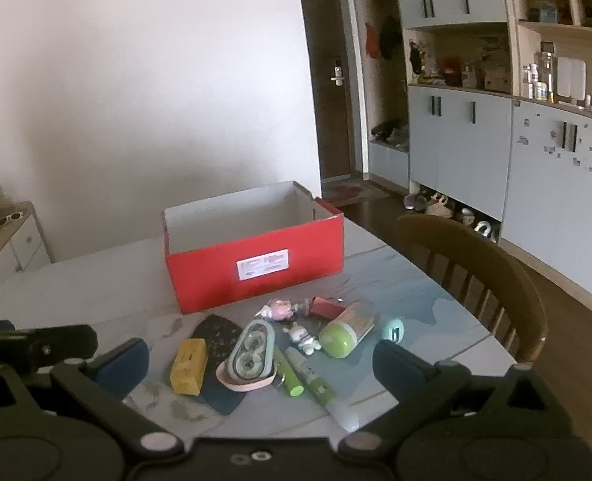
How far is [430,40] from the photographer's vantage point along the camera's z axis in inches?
92.84

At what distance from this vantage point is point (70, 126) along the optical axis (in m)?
1.12

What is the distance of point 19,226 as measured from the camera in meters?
0.99

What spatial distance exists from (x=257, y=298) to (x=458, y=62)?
266.8cm

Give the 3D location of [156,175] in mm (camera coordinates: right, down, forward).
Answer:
(-577, -280, 1351)

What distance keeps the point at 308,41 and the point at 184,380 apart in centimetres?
319.8

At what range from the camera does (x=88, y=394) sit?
6.3 cm

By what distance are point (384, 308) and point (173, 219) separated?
430mm

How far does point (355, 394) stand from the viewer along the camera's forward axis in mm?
366

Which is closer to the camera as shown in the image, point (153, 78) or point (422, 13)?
point (153, 78)

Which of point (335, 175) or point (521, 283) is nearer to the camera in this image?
point (521, 283)

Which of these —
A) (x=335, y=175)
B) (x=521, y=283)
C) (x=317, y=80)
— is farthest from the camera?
(x=335, y=175)

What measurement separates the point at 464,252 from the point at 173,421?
0.59 meters

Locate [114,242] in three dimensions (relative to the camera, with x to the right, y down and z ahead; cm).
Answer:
(-79.4, 0.2, 137.9)

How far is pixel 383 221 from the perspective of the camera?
259.3 centimetres

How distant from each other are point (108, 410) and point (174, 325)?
475mm

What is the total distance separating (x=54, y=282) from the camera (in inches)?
25.42

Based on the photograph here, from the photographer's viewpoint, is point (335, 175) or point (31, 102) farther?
point (335, 175)

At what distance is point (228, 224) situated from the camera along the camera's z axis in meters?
0.71

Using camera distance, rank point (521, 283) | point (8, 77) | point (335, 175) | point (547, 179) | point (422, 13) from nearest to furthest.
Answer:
point (521, 283)
point (8, 77)
point (547, 179)
point (422, 13)
point (335, 175)

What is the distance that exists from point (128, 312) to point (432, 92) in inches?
98.35

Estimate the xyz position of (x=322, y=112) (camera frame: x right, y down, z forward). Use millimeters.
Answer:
(266, -1220, 3162)

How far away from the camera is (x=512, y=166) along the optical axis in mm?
1799
